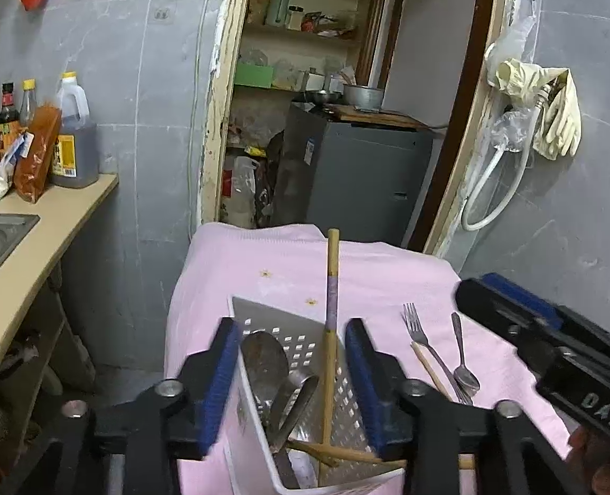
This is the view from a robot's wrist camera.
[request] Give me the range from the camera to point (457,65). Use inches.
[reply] The depth is 41.3 in.
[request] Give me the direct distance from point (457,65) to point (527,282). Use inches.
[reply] Straight line: 34.5 in.
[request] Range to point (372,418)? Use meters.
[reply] It's roughly 0.074 m from the lens.
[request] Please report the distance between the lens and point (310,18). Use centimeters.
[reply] It's about 160.7 cm away.
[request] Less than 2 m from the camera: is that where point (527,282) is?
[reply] yes
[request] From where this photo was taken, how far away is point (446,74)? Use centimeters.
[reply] I'd estimate 112.4 cm.
